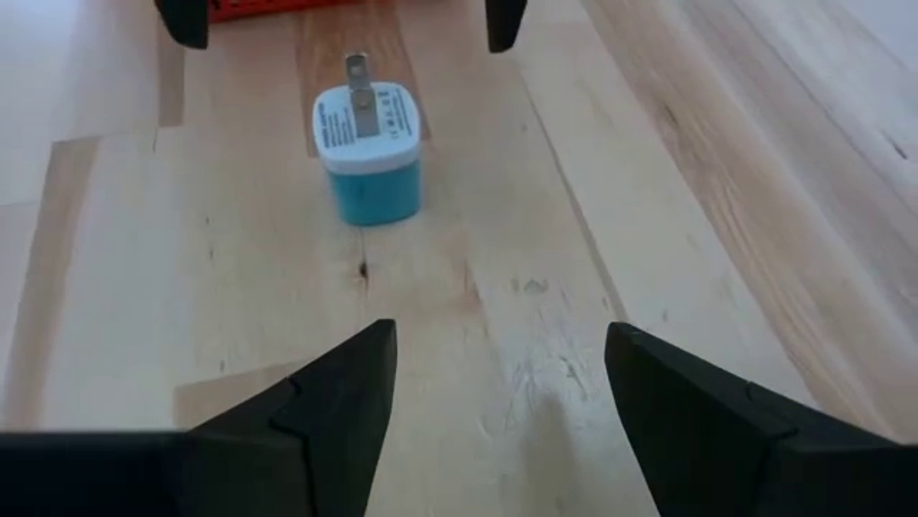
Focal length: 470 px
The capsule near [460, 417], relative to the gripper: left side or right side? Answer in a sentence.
I don't see the capsule anywhere in the frame.
